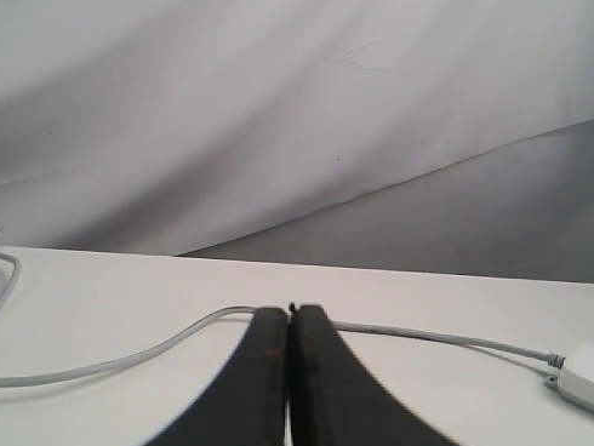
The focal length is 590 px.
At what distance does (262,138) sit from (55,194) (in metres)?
0.267

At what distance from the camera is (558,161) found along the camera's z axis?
85.4 cm

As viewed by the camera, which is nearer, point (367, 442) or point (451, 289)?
point (367, 442)

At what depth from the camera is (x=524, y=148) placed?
84.2 cm

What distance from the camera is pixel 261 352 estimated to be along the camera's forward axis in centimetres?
9.5

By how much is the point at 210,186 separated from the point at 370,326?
31.9cm

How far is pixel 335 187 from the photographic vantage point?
2.720ft

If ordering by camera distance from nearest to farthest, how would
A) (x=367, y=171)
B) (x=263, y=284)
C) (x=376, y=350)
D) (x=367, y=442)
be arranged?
(x=367, y=442) < (x=376, y=350) < (x=263, y=284) < (x=367, y=171)

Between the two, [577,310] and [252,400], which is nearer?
[252,400]

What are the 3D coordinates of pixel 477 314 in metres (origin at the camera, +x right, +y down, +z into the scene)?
(0.185, 0.094, 0.623)

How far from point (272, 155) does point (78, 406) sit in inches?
17.50

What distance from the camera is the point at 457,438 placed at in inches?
17.23

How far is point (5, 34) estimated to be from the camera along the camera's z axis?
0.657m

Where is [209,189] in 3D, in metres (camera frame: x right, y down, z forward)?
(-0.116, -0.044, 0.785)

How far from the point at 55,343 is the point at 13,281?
0.377 feet

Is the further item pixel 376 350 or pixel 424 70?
pixel 424 70

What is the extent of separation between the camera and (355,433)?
7.2 cm

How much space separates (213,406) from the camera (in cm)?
7.9

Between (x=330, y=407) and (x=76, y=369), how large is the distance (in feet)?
1.373

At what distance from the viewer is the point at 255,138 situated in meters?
0.768

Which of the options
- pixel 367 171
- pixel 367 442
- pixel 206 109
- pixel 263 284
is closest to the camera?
pixel 367 442

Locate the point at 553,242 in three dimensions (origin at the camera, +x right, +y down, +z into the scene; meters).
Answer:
(0.382, 0.030, 0.906)

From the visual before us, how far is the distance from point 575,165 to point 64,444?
752 mm
